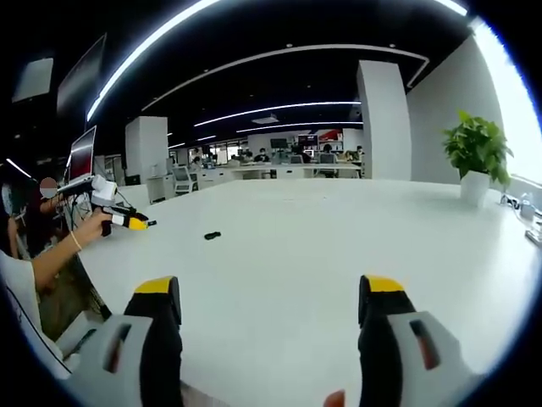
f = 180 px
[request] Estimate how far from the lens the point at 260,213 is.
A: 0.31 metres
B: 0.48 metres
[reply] B
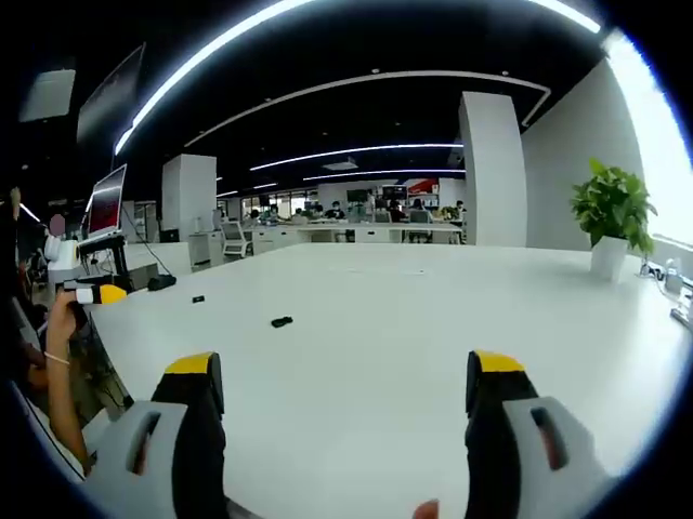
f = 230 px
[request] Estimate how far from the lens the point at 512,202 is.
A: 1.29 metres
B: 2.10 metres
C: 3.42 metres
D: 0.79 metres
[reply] B
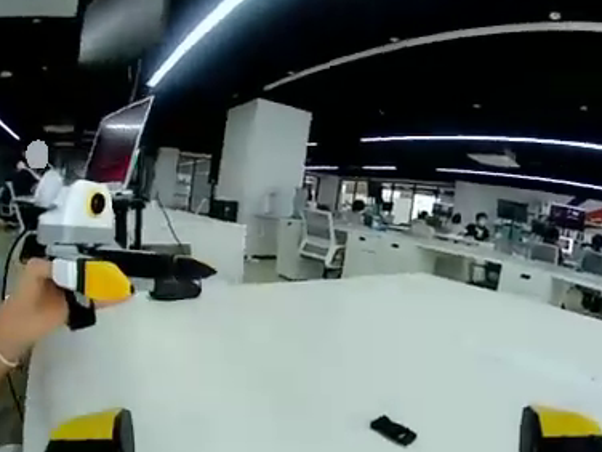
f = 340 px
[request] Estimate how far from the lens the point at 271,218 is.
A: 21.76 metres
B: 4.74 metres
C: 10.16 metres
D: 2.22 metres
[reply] B
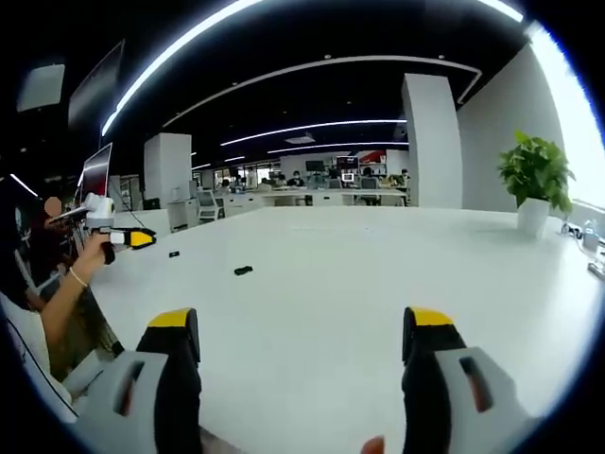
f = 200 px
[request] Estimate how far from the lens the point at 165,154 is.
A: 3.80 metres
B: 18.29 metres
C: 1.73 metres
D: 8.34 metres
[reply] A
